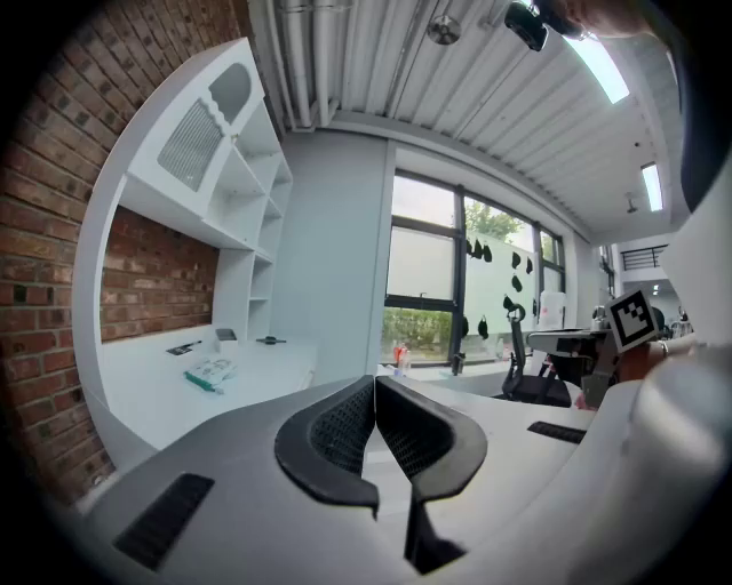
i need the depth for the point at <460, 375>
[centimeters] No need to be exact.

about 156 centimeters

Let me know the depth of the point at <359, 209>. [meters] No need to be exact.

about 1.39 meters

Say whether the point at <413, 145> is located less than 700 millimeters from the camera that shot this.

nope

